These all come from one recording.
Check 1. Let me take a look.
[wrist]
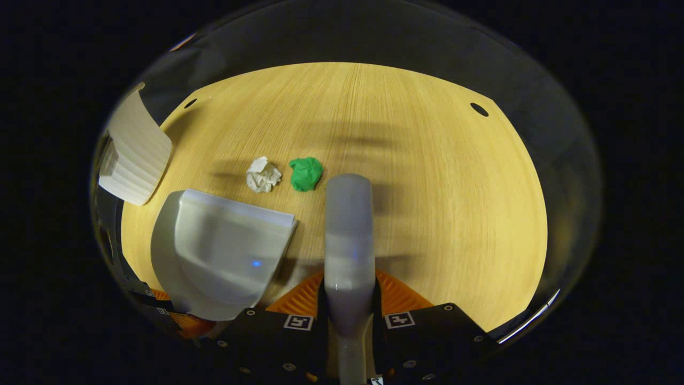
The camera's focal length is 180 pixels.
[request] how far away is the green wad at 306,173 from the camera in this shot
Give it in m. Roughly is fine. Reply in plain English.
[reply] Looking through the camera, the green wad at 306,173 is about 0.17 m away.
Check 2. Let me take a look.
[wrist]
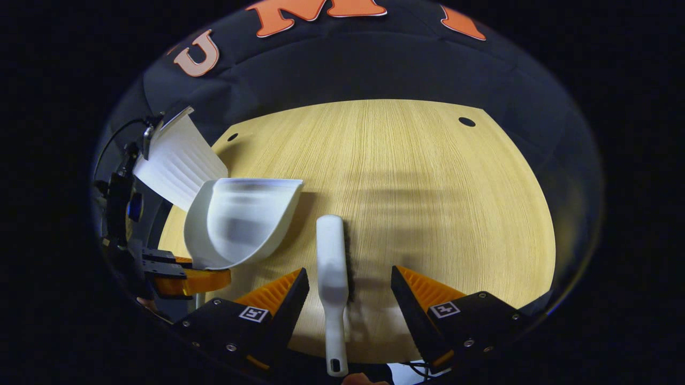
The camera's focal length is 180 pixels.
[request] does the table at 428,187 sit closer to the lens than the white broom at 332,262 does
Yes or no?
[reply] no
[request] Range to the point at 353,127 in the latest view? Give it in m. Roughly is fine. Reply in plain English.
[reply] By my estimate, the point at 353,127 in the latest view is 0.41 m from the camera.
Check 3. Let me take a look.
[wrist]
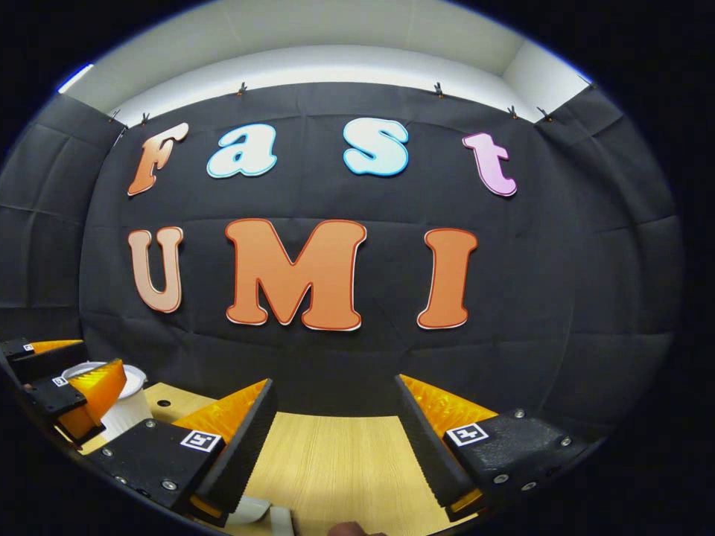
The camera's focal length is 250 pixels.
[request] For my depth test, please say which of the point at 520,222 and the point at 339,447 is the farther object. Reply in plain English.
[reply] In terms of distance to the camera, between the point at 520,222 and the point at 339,447 the larger belongs to the point at 520,222.
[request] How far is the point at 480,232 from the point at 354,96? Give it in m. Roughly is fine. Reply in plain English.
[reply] The 3D distance between the point at 480,232 and the point at 354,96 comes to 0.64 m.
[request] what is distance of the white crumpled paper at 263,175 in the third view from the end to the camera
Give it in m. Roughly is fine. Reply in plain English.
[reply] From the lens, the white crumpled paper at 263,175 in the third view from the end is about 0.17 m away.
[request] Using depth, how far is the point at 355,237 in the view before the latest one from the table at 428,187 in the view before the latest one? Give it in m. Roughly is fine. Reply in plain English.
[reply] The estimated distance from the table at 428,187 in the view before the latest one to the point at 355,237 in the view before the latest one is 0.16 m.
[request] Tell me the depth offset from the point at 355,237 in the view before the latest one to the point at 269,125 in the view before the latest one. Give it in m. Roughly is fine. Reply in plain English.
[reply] From the camera, the point at 269,125 in the view before the latest one is more distant than the point at 355,237 in the view before the latest one by 0.28 m.
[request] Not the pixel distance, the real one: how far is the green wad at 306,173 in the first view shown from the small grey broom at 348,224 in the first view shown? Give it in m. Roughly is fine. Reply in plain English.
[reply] The green wad at 306,173 in the first view shown and the small grey broom at 348,224 in the first view shown are 0.08 m apart.
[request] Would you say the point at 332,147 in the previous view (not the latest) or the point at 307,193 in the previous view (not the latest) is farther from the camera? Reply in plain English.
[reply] Between the point at 332,147 in the previous view (not the latest) and the point at 307,193 in the previous view (not the latest), the object deeper in the scene is the point at 332,147 in the previous view (not the latest).
